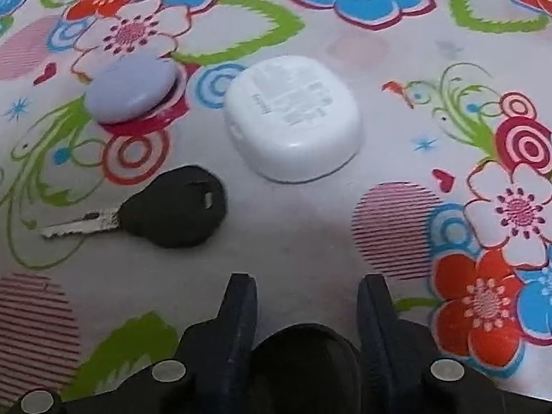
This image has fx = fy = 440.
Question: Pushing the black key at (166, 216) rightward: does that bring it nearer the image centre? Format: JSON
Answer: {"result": "yes"}

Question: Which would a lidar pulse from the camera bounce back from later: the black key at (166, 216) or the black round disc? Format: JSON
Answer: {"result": "the black key"}

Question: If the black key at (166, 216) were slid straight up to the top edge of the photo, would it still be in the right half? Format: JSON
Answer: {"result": "no"}

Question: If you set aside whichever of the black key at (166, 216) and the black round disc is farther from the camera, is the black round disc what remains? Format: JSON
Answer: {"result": "yes"}

